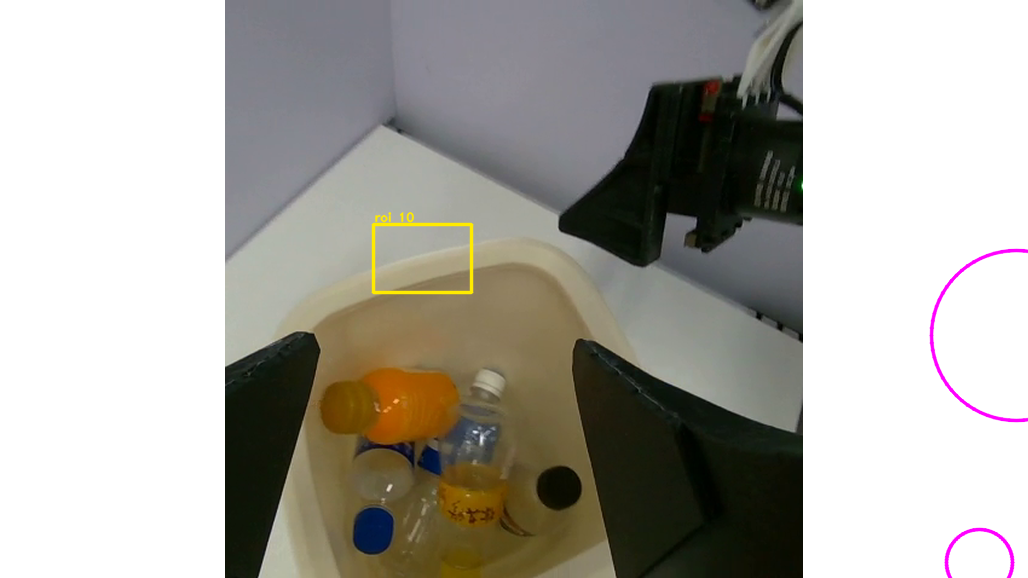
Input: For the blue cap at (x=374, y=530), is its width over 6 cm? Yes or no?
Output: no
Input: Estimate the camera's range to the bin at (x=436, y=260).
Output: 30.8 cm
